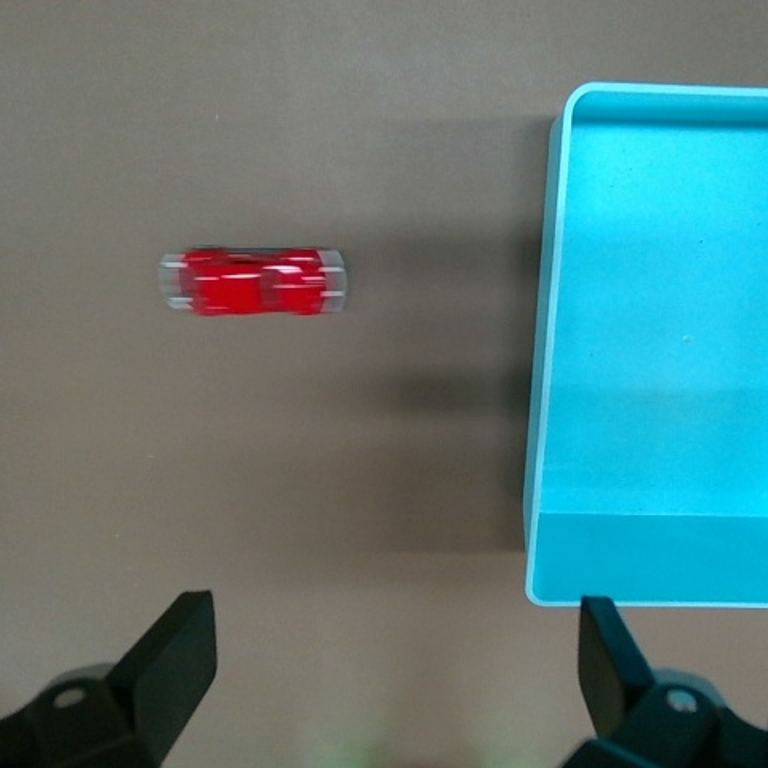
Q1. What does the arm have to do, in the gripper's frame, to bring its fingertips to the blue box seen at <744, 324>? Give it in cm. Positive means right and down and forward.
A1. [+23.3, -7.2, +29.3]

